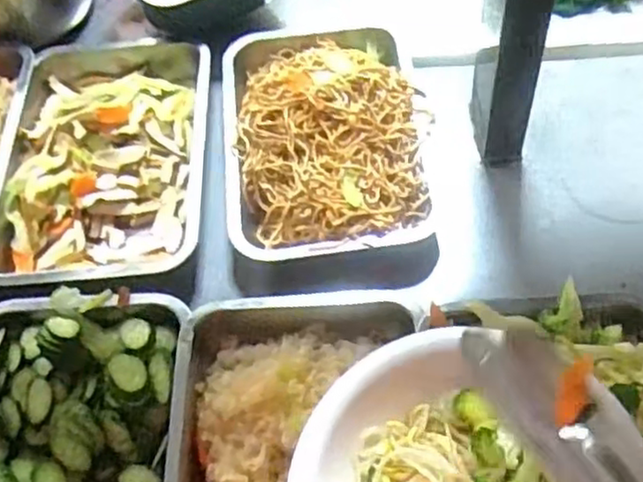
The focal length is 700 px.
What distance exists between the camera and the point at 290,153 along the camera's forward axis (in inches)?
26.15

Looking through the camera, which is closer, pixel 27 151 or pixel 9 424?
pixel 9 424

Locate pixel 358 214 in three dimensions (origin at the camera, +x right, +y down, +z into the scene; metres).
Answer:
(0.033, -0.023, 0.622)

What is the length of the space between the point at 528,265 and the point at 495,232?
4.6 cm

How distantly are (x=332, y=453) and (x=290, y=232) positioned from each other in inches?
10.30

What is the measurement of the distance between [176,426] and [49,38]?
0.51 meters

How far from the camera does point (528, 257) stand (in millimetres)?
649

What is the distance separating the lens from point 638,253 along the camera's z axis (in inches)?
25.04

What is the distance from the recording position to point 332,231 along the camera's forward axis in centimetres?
62.0

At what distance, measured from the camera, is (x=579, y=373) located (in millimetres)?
384

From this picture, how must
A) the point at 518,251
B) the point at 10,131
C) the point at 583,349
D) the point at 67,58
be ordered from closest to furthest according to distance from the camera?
the point at 583,349, the point at 518,251, the point at 10,131, the point at 67,58

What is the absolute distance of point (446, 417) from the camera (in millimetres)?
443

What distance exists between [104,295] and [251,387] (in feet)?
0.52

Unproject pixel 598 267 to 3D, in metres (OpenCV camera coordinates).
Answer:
(0.253, 0.024, 0.629)

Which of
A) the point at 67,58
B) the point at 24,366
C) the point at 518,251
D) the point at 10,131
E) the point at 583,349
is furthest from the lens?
the point at 67,58

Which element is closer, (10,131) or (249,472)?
(249,472)

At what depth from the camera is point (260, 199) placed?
2.174ft

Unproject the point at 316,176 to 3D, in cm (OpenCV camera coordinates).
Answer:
(-0.4, -5.9, 64.9)

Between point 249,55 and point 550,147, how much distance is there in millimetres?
337

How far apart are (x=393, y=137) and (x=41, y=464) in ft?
1.36

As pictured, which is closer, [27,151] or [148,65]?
[27,151]

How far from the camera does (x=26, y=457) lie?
57.4 cm

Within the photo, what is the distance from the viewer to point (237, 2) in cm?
80.3
